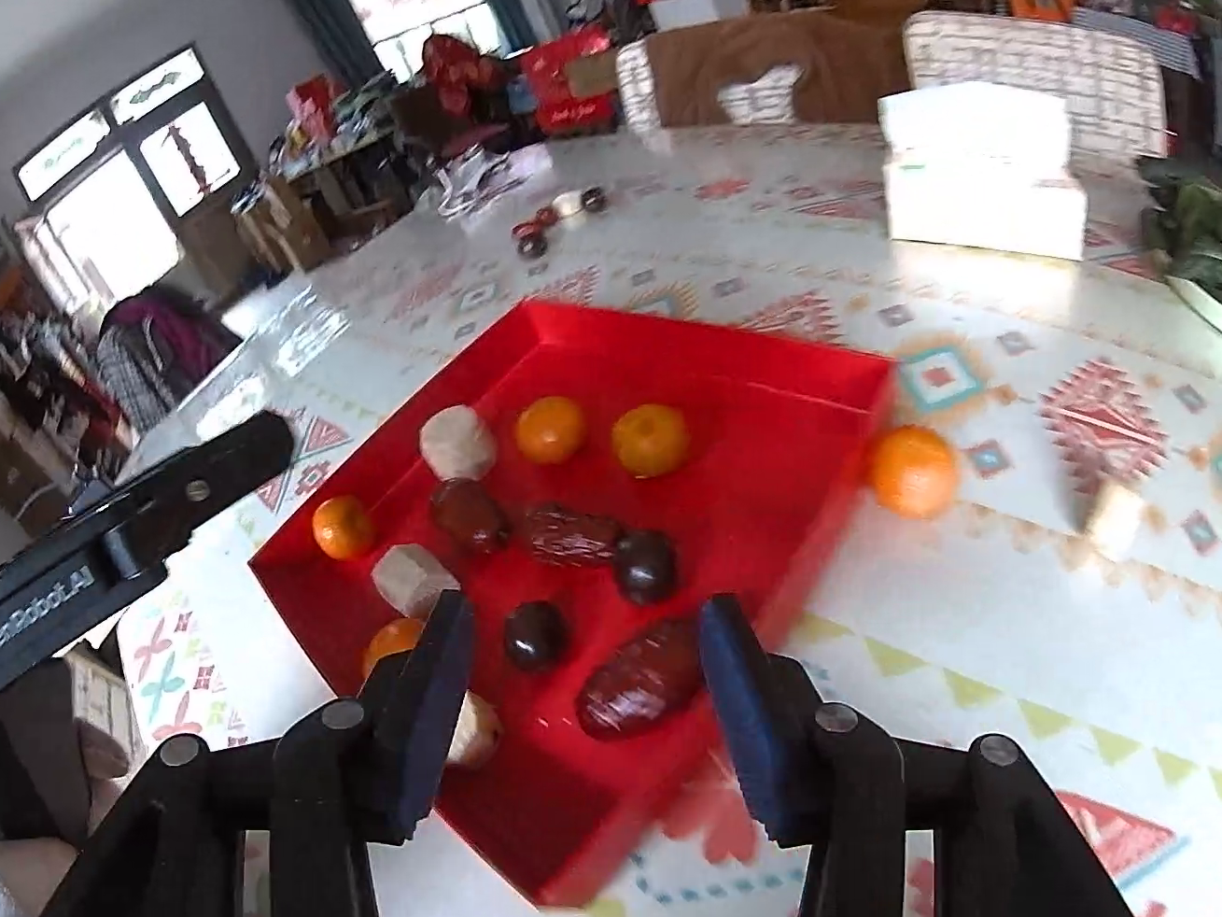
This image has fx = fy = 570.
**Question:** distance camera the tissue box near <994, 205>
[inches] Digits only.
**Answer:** 10.6

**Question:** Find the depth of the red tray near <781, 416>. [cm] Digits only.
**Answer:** 25.8

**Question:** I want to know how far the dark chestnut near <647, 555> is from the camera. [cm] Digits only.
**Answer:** 20.4

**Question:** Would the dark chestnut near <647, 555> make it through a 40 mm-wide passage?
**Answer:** Yes

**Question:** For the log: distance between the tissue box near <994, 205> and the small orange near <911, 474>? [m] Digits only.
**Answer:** 0.233

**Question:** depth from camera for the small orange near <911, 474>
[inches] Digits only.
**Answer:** 7.3

